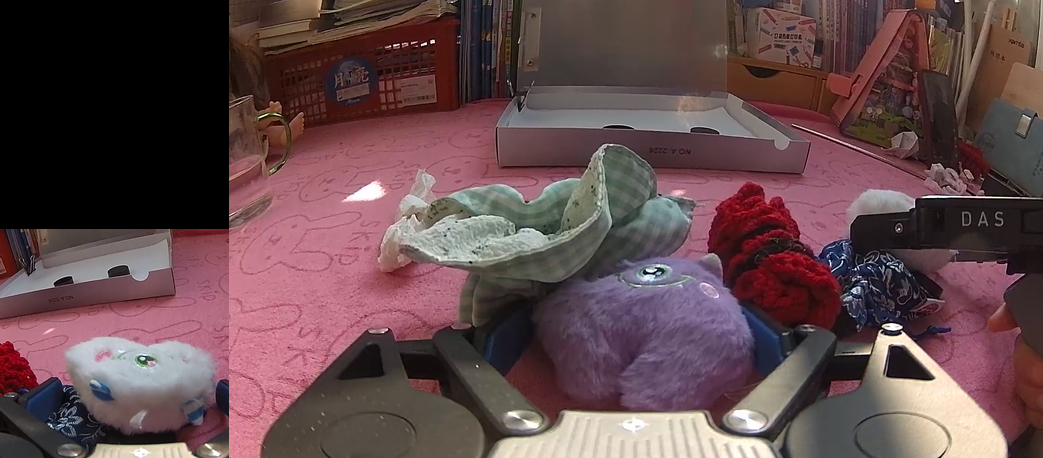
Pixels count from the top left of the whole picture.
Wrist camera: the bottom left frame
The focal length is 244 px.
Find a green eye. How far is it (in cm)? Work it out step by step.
Position in the image: (145, 361)
Endpoints: (135, 361), (156, 361)
Span in the image = 156 - 135 = 21 px
Real span: about 1.1 cm
Distance from the camera = focal length * real span / span in the image = 244 * 1.1 / 21 = 12.8 cm
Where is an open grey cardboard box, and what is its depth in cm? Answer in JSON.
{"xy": [79, 300], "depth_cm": 30.7}
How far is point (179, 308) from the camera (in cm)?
26.6
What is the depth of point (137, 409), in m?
0.104
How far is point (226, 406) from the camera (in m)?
0.116
